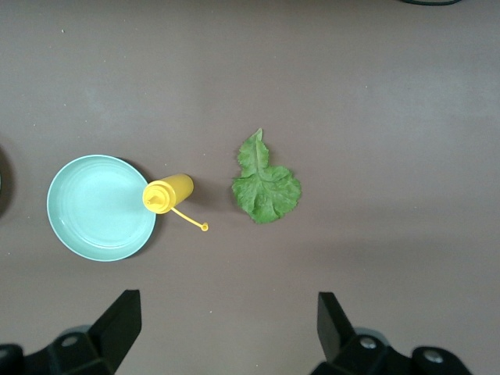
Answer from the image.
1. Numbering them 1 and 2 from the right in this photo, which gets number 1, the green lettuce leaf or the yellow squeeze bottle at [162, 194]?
The green lettuce leaf
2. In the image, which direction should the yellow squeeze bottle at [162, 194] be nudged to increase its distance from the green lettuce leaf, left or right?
Left
